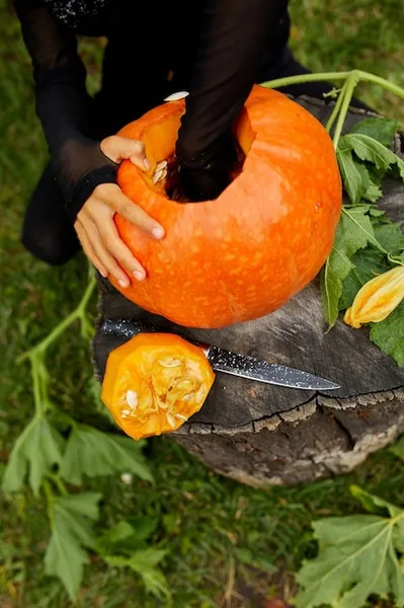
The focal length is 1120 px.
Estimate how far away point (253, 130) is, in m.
1.221
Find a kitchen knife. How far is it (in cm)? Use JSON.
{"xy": [231, 360], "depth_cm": 136.3}
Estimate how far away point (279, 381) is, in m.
1.347
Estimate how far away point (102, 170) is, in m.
1.304
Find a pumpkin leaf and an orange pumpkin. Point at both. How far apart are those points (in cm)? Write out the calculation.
Pumpkin leaf: pixel (342, 256), depth ≈ 131.3 cm
Orange pumpkin: pixel (237, 223), depth ≈ 119.6 cm
Offset in the image plane ≈ 13.0 cm
Depth offset = 131.3 − 119.6 = 11.7 cm
Distance = √(offset in the image plane² + depth offset²) = √(13.0² + 11.7²) = 17.5 cm
